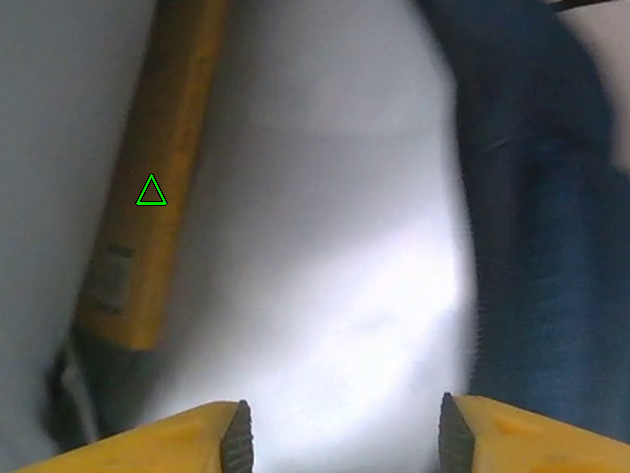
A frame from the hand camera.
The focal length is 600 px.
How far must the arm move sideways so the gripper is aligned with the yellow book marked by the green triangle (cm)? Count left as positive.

10.2

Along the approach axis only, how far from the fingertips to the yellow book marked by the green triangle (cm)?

23.0

